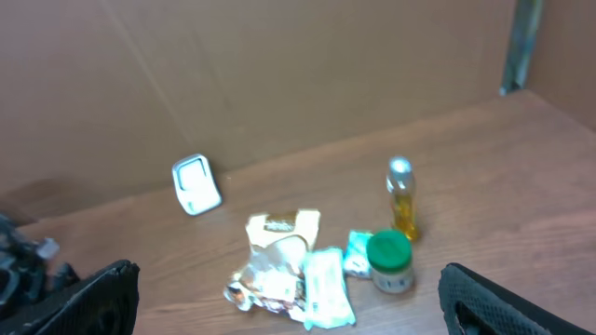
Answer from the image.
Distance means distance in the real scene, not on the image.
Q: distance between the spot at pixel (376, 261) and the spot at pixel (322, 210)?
0.221 metres

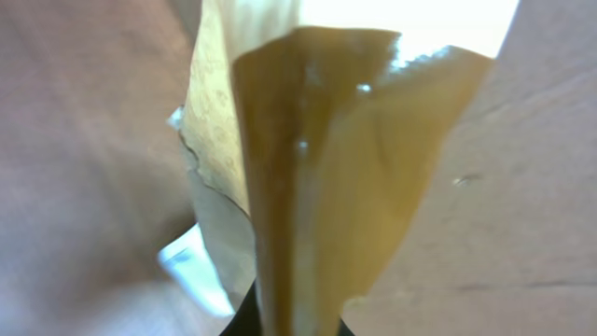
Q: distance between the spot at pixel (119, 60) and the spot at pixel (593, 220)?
0.445 metres

